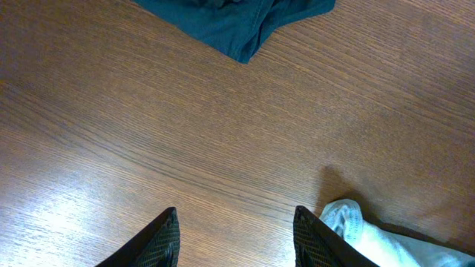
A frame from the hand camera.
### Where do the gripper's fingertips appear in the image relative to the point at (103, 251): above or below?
above

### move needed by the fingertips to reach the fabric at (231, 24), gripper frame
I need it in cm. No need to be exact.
1 cm left, 7 cm up and 17 cm forward

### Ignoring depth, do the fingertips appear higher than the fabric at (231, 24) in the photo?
no

